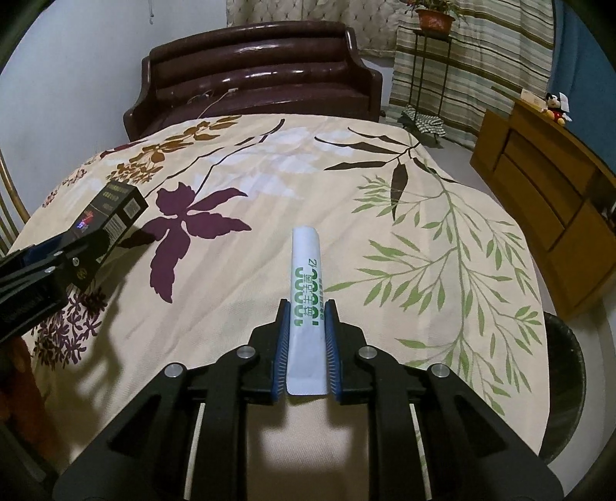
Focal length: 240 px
Q1. So how far away from us is point column 184, row 172 in this picture?
a: 12.5 cm b: 24.6 cm
A1. b

Q2. delta depth point column 300, row 69 vs point column 371, row 172?
a: 134.6 cm b: 90.8 cm
A2. a

Q3. Checking: how far is point column 190, row 178 from my camera right now?
a: 59.9 cm b: 37.6 cm c: 23.5 cm d: 14.8 cm
A3. c

Q4. For this image, determine the depth of point column 373, row 103.
a: 148.5 cm b: 67.7 cm
A4. a

Q5. What's the 3D distance point column 184, row 172 to point column 373, row 103?
a: 171.2 cm b: 112.6 cm
A5. a

Q6. Tell me how far into the scene point column 165, row 74 sits, measured from the camera.
a: 203.7 cm b: 308.6 cm c: 88.8 cm d: 134.5 cm
A6. d

Q7. Next, the distance between point column 190, row 178 and point column 165, row 74.
a: 105.4 cm b: 211.7 cm c: 149.3 cm
A7. b

